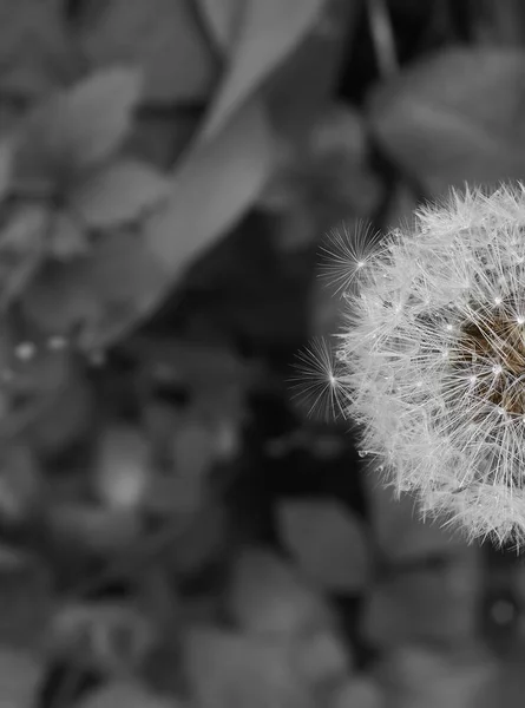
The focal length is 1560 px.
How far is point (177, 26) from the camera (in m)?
0.266
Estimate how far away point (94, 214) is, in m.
0.233
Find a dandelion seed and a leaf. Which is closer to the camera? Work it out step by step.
Dandelion seed: at (319, 381), depth ≈ 19.4 cm
Leaf: at (214, 188), depth ≈ 25.6 cm
Comparison: 19.4 < 25.6
Closer to the camera: dandelion seed
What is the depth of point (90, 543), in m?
0.254
